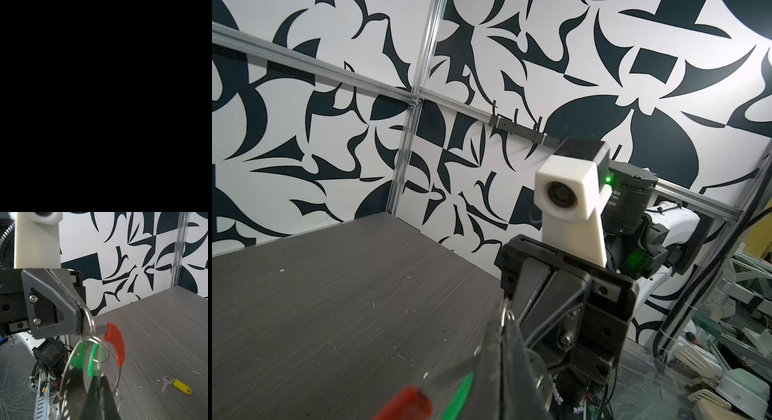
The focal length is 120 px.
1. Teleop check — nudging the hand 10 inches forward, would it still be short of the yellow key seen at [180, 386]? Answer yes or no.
No
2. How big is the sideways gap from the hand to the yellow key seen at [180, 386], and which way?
9.3 inches to the right
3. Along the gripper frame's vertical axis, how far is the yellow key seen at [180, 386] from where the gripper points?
9.8 inches down
